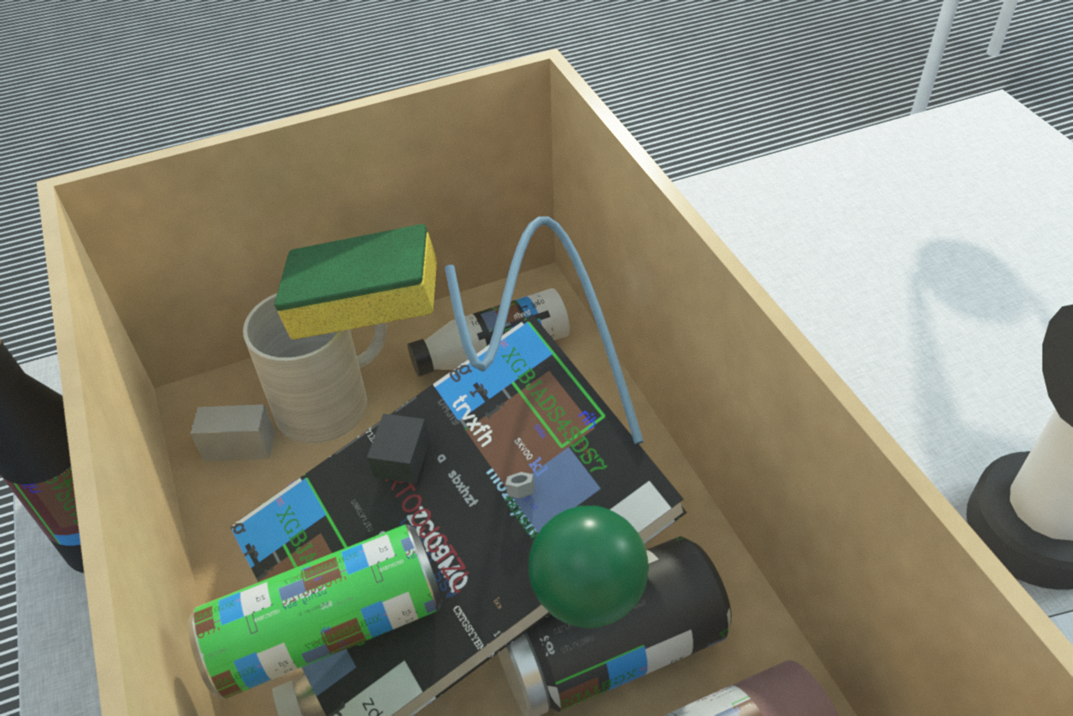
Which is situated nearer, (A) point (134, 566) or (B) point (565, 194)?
(A) point (134, 566)

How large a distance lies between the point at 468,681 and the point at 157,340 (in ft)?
1.268

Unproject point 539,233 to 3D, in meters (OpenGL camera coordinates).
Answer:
(0.003, 0.115, -0.894)

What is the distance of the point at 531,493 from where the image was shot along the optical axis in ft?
1.938

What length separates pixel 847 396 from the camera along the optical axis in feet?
1.722

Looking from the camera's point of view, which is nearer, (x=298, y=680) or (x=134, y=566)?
(x=134, y=566)

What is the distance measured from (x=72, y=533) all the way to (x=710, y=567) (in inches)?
17.35

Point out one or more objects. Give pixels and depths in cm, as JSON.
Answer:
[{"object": "block", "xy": [233, 433], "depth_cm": 75.5}, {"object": "mug", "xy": [310, 381], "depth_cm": 73.7}]

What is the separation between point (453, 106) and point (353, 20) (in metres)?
1.880

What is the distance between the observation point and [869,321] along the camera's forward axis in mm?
866

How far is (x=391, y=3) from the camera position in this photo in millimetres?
2528

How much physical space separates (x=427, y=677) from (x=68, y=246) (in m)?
0.376

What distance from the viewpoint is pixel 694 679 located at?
0.645 m

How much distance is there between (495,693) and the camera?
2.111 ft

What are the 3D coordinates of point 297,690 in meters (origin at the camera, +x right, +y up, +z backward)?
(-0.151, -0.209, -0.609)

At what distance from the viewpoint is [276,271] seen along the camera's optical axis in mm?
804

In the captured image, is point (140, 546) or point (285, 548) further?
point (285, 548)

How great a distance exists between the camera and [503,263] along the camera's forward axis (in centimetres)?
90.2
